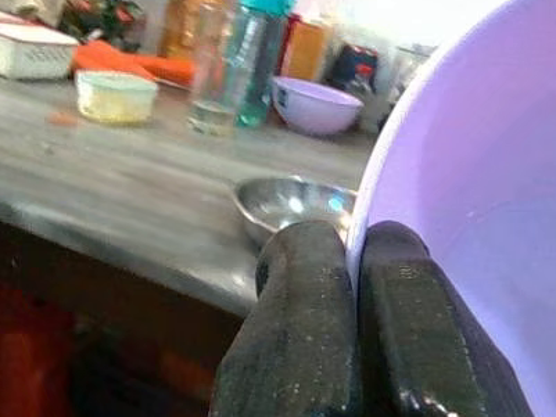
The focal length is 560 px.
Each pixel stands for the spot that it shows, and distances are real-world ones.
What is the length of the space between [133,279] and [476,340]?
0.334m

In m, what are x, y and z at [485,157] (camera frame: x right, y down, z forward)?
(0.045, -0.011, 0.121)

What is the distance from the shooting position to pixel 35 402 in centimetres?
68.9

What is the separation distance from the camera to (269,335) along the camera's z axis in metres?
0.063

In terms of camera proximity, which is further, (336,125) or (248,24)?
(336,125)

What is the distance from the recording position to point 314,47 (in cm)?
90.7

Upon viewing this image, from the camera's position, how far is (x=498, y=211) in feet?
0.423

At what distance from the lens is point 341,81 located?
921 millimetres

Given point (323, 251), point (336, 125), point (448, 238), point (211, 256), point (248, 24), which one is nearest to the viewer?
point (323, 251)

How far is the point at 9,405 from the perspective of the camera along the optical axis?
66.6 centimetres

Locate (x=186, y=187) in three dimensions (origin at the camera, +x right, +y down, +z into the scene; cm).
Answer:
(-8.0, -1.9, 49.4)

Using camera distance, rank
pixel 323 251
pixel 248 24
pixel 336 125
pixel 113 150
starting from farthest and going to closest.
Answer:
pixel 336 125, pixel 248 24, pixel 113 150, pixel 323 251

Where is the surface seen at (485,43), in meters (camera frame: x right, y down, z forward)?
(0.035, -0.028, 0.094)

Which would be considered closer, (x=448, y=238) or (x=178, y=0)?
(x=448, y=238)

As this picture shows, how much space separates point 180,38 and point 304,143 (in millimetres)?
319

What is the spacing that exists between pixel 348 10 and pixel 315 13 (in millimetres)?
58

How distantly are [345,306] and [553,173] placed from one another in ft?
0.280

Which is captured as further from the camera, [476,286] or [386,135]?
[476,286]

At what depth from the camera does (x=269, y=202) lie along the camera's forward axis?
0.468 m

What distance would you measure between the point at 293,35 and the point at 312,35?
3.1 cm

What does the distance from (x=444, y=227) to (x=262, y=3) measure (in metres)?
0.665

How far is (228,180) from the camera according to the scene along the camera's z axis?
541mm

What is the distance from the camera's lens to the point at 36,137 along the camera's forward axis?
523mm
